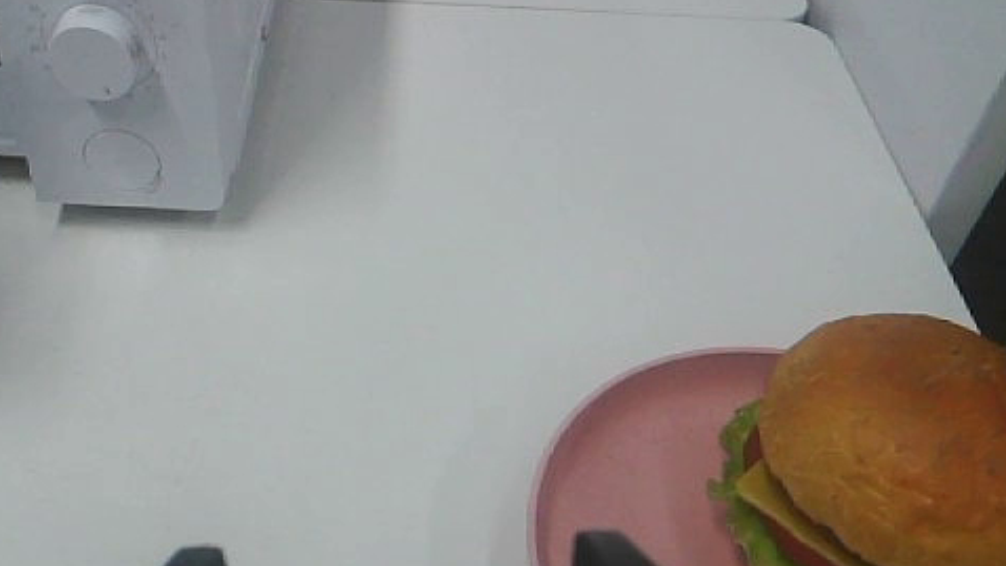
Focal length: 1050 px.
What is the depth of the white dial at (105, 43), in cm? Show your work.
Real size ~ 4.0 cm
Endpoints: (64, 85), (129, 19)
Apparent size = sqrt((129 - 64)**2 + (85 - 19)**2) = 93 px
Depth = focal length * real size / apparent size = 1050 * 4.0 / 93 = 45.2 cm
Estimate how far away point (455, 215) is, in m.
0.547
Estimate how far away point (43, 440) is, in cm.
43.8
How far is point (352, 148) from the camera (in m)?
0.585
